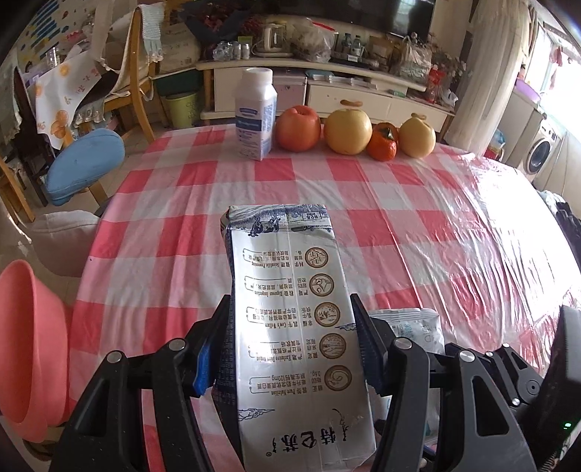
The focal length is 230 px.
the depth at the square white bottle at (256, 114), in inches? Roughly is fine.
11 in.
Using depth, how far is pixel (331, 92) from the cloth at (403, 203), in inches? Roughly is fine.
47 in.
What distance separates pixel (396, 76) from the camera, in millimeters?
1116 mm.
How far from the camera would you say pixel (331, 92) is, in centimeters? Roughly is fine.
116 cm.
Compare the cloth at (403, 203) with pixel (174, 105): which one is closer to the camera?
The cloth at (403, 203).
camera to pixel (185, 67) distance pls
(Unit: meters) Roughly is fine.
0.98 m.
